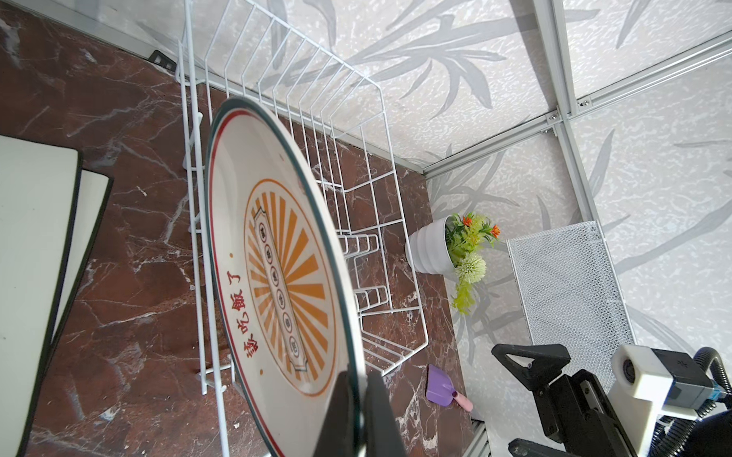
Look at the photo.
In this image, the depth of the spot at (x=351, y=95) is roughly fifty-two centimetres.
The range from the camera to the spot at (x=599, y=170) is sixty-six centimetres.
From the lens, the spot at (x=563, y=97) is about fifty-nine centimetres away.
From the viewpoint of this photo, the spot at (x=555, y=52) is forty-five centimetres away.
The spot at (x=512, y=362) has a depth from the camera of thirty-three centimetres.
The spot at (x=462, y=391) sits seventy-four centimetres from the camera.
